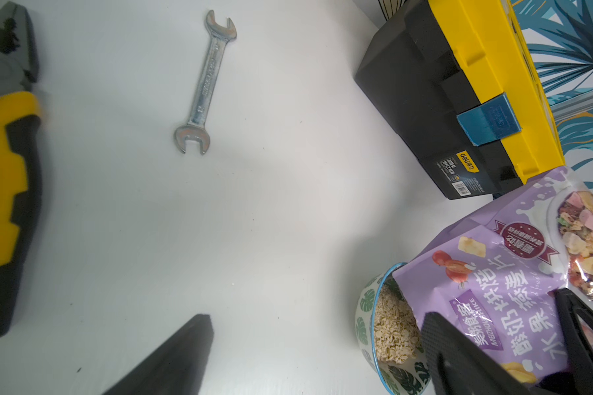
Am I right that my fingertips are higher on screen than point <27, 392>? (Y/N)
Y

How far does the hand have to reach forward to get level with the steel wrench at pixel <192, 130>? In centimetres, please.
13.0 centimetres

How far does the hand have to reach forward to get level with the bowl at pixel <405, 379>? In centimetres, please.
6.3 centimetres

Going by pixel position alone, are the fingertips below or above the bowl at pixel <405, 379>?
Above

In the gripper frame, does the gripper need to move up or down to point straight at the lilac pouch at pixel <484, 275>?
Down

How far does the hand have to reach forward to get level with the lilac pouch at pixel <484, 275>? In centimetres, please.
9.7 centimetres

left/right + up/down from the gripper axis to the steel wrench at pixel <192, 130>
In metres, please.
Left 0.106 metres / up 0.050 metres

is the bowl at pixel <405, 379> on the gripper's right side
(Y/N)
Y

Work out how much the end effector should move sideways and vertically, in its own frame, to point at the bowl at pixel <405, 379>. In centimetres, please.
Right 9.4 centimetres / down 17.7 centimetres

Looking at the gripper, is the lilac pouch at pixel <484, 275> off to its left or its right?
Right

